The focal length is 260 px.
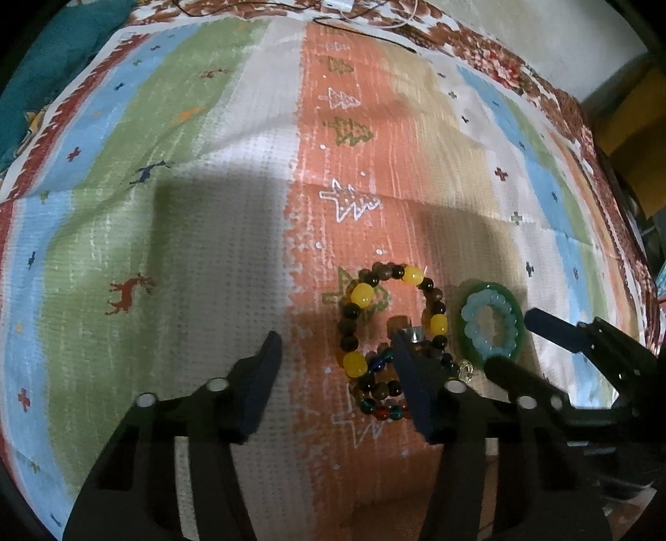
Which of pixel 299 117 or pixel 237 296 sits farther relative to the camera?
pixel 299 117

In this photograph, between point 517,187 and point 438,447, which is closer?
point 438,447

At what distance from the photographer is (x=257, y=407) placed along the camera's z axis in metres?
0.08

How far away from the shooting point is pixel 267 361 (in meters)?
0.10

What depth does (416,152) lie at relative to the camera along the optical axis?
0.681ft

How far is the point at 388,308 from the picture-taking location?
0.506 feet

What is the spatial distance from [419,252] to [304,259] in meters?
0.08

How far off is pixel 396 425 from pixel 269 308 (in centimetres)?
10.2

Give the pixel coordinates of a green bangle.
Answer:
(514,308)

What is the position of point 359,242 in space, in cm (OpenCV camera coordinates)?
(1.4, -2.1, 16.3)

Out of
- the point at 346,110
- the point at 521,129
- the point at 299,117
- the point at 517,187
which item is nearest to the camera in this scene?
the point at 299,117

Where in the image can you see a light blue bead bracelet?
[470,308]

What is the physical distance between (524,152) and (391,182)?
12.47 inches

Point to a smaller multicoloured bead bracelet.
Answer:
(381, 411)

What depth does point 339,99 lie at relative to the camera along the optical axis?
8.29 inches

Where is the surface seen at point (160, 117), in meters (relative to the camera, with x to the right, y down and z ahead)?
(-0.156, -0.139, 0.153)

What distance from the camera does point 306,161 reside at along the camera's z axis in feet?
0.55

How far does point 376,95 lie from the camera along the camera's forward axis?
229mm

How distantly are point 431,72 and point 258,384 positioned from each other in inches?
18.46

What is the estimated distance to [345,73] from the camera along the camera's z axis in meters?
0.23
